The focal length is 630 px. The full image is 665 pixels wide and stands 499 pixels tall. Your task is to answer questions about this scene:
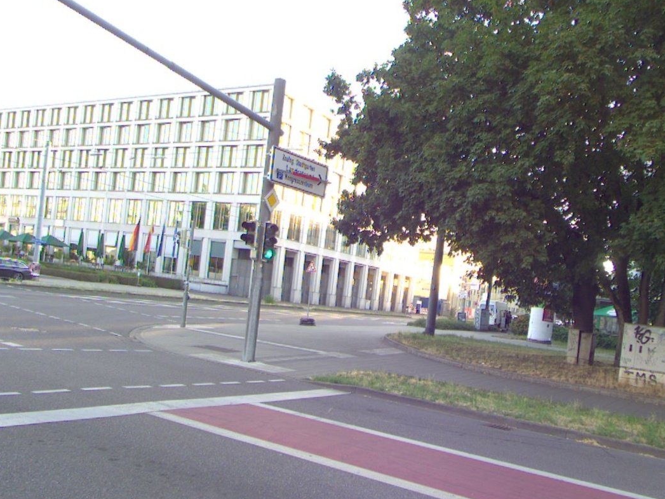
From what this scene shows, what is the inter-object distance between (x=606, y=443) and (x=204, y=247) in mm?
67383

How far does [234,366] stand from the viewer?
1372cm

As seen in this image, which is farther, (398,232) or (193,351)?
(398,232)

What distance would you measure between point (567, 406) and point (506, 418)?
2675 millimetres

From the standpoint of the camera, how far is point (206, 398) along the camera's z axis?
9.21m

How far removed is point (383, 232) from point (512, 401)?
7.60 metres

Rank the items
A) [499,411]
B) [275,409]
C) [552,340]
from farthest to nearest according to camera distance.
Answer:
[552,340]
[499,411]
[275,409]

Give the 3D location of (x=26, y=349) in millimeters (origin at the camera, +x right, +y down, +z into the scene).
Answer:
(-5901, 1874, 12263)

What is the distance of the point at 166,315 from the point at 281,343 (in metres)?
8.25

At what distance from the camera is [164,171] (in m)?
79.2

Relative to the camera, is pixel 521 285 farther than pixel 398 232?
Yes

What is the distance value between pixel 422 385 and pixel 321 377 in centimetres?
218

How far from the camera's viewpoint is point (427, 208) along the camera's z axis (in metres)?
15.5

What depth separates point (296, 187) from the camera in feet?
49.3

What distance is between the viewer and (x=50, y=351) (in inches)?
489

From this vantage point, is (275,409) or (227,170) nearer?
(275,409)

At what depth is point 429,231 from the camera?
17.7 metres

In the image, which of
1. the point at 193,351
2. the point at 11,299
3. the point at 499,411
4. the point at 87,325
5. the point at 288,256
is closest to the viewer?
the point at 499,411

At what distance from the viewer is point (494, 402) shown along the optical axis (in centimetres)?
1154

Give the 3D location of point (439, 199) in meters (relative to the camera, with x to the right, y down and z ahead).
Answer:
(2.59, -1.15, 15.23)

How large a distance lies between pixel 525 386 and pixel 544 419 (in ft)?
16.0

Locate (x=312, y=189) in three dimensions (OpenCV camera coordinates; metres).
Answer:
(-0.48, -1.40, 15.48)

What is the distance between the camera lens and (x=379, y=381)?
13.1 meters
